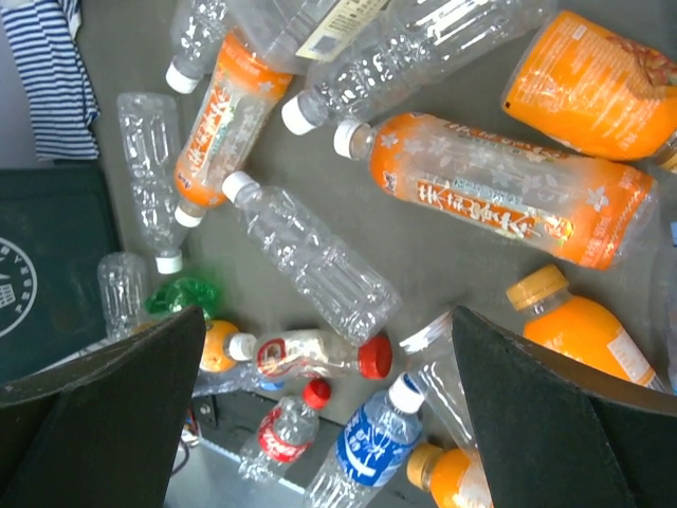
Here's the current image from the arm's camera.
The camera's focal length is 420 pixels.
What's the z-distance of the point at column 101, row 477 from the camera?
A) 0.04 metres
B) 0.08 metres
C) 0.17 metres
B)
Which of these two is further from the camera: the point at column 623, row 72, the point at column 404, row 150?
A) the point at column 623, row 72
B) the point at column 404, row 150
B)
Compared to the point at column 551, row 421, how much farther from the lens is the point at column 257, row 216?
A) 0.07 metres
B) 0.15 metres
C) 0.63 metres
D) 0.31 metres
D)
